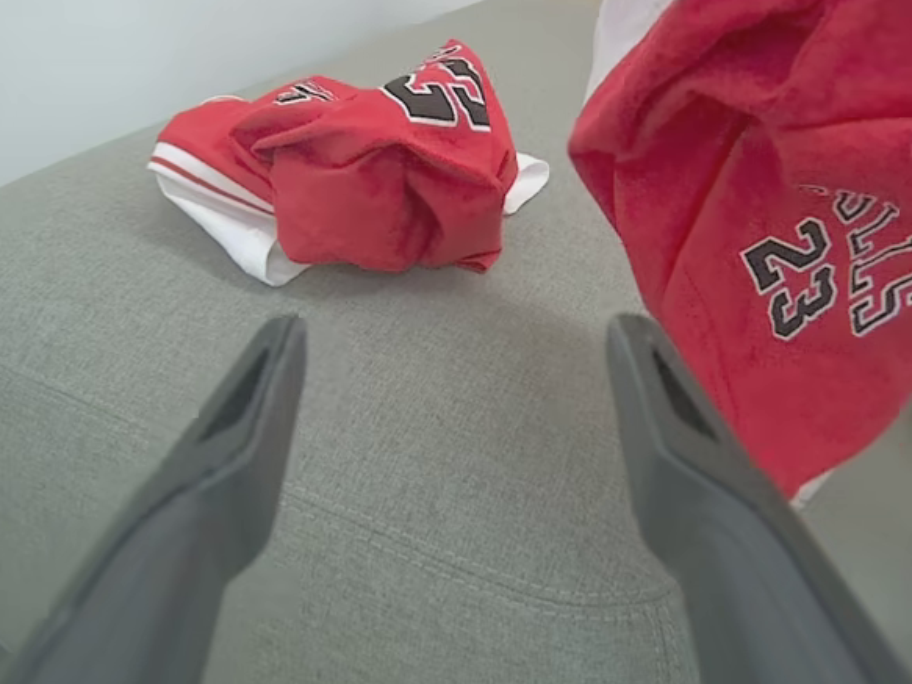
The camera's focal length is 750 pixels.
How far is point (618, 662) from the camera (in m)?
0.309
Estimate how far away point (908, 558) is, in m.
0.727
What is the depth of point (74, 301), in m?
0.405
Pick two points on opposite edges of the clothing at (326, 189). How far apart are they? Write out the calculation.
True size: about 17.7 cm
Edge pixels: (199, 221), (512, 145)
Apparent size = sqrt((512 - 199)^2 + (221 - 145)^2) = 322 px
